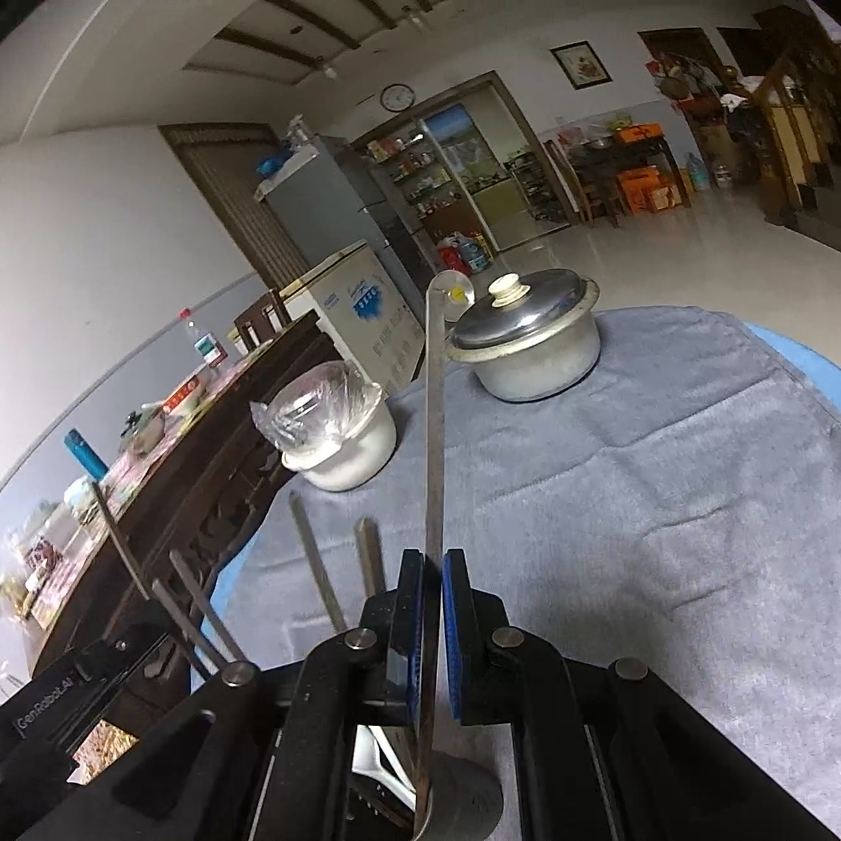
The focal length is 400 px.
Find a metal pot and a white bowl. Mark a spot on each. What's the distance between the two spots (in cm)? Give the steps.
Metal pot: at (530, 339), depth ≈ 41.5 cm
White bowl: at (364, 453), depth ≈ 53.2 cm
Offset in the image plane ≈ 23.4 cm
Depth offset = 53.2 − 41.5 = 11.7 cm
Total distance = √(offset in the image plane² + depth offset²) = √(23.4² + 11.7²) = 26.2 cm
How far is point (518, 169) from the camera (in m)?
3.74
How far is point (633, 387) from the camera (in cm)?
41.2
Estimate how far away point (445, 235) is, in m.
3.93
